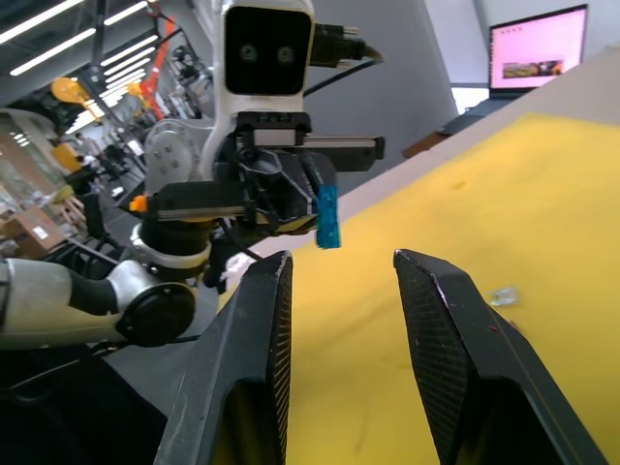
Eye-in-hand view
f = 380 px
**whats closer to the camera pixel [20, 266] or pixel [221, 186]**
pixel [221, 186]

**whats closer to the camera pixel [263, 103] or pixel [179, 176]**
pixel [263, 103]

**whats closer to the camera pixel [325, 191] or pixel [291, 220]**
pixel [325, 191]

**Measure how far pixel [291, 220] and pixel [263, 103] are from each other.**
3.4 in

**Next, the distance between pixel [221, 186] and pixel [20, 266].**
8.0 in

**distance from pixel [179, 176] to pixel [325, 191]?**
7.0 in

